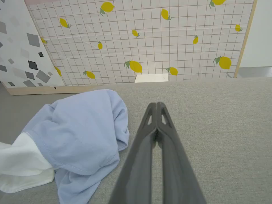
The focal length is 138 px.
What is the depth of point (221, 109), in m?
0.312
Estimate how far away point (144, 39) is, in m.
0.838
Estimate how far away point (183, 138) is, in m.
0.262
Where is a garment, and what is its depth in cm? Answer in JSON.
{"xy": [81, 133], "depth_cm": 19.9}
